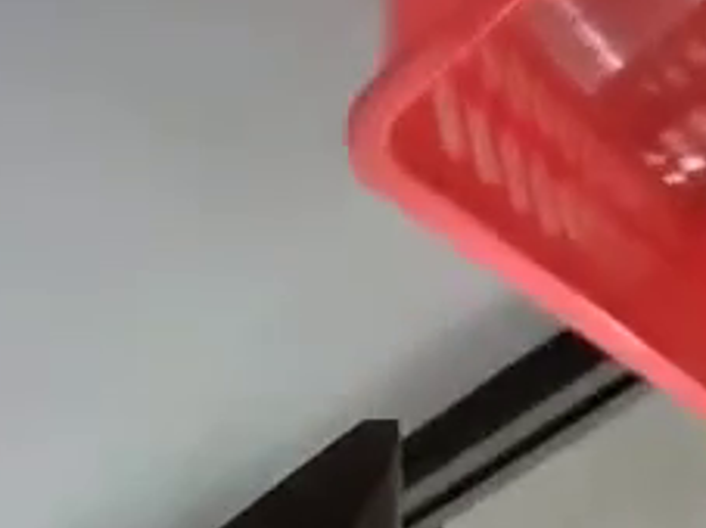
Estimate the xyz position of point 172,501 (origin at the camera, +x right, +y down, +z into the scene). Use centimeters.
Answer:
(-4.3, 5.8, 25.3)

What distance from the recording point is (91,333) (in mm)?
211

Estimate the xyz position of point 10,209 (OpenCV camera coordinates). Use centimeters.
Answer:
(-5.9, -0.9, 18.9)

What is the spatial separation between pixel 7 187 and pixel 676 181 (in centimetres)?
12.7

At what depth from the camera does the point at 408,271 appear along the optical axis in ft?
0.719

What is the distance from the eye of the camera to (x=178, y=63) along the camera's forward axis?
0.176 meters

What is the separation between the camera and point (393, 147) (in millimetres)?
121

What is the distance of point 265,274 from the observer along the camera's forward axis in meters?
0.211

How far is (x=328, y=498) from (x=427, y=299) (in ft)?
0.468

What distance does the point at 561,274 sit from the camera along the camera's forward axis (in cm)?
14.1

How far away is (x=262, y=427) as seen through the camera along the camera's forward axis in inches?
9.53

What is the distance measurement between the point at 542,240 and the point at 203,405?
11.3 cm

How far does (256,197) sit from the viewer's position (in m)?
0.198

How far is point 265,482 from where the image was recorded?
0.257 m

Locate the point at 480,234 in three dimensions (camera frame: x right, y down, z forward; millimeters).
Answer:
(17, -4, 131)
